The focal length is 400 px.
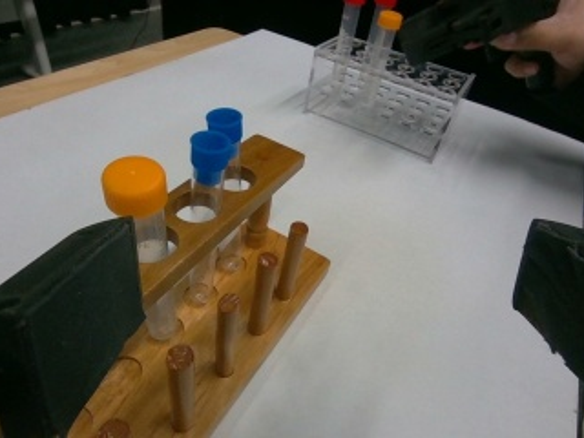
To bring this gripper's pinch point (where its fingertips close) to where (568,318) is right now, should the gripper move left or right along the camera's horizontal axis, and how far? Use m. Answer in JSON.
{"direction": "right", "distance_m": 0.043}

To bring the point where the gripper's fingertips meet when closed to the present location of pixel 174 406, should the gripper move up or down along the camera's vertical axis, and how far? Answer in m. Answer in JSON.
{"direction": "down", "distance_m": 0.068}

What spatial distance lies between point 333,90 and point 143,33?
2.15 metres

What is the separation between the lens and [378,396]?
21.8 cm

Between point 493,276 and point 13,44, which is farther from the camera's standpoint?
point 13,44

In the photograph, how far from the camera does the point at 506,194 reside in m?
0.39

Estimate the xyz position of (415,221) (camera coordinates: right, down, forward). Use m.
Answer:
(0.104, 0.002, 0.335)

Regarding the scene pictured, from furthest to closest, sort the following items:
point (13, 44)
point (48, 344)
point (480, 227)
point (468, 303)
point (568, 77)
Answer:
point (13, 44), point (568, 77), point (480, 227), point (468, 303), point (48, 344)

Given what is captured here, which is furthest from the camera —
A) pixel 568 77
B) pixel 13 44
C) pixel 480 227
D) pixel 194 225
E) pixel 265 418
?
pixel 13 44

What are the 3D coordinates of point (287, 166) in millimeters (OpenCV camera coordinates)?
(-2, -29, 220)

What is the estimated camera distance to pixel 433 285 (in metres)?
0.28

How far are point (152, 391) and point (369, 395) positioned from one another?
0.375 ft

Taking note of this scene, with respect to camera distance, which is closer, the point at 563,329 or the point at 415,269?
the point at 563,329

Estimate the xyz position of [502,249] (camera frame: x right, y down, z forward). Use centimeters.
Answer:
(17.3, 2.5, 32.5)

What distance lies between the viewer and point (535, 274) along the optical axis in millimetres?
81

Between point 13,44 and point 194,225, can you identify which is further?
point 13,44

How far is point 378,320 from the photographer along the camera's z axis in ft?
0.84

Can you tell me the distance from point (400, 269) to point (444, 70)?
25.2 centimetres

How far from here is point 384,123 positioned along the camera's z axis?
1.462 feet

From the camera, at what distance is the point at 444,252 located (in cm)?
31.2

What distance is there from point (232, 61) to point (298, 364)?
0.44 meters

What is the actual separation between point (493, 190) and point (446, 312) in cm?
17.9

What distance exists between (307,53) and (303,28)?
697 mm

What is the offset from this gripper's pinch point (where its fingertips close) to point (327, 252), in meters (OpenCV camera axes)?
(0.017, 0.017, 0.181)

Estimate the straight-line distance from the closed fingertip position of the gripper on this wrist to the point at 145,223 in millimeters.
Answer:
66

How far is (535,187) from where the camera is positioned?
40.4cm

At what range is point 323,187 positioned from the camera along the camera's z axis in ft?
1.16
